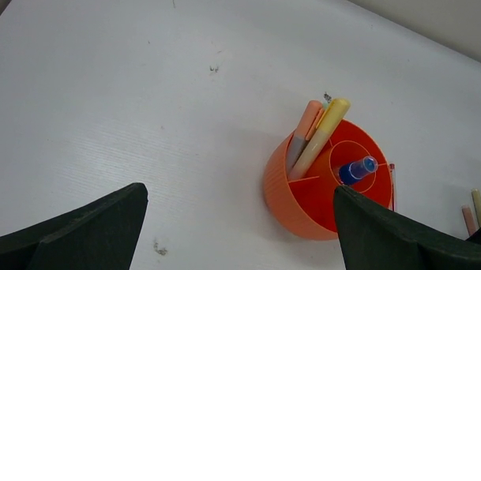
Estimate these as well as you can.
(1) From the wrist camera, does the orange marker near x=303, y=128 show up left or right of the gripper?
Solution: right
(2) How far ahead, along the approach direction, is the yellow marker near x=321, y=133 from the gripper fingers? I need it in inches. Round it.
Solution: 6 inches
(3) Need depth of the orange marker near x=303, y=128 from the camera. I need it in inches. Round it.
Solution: 14 inches
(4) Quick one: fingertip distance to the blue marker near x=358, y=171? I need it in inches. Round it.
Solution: 8 inches
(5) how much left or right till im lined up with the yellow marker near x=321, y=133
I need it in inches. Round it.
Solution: 3 inches right
